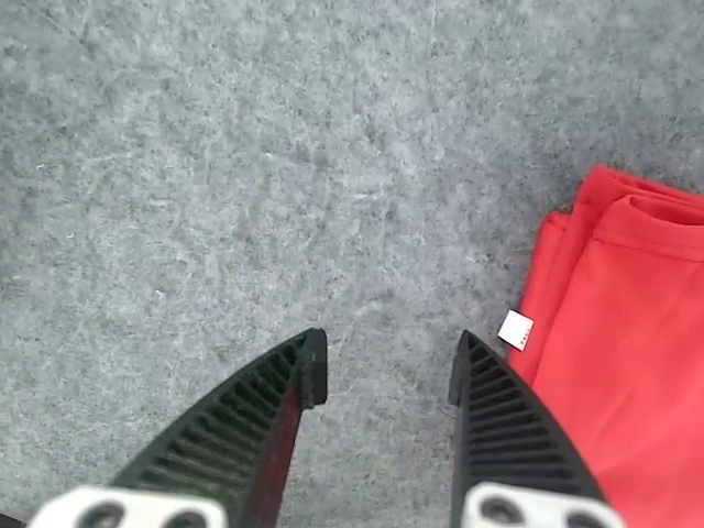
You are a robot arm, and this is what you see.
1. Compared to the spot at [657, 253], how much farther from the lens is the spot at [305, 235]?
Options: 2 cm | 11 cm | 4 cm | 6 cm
4 cm
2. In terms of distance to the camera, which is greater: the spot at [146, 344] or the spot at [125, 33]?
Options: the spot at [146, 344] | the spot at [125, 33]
the spot at [146, 344]
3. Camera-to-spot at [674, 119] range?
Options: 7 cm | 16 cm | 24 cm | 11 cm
24 cm
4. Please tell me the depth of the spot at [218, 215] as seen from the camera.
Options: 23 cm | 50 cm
23 cm
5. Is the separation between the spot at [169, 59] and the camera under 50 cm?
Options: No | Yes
Yes
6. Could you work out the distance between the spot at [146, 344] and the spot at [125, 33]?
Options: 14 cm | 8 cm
14 cm
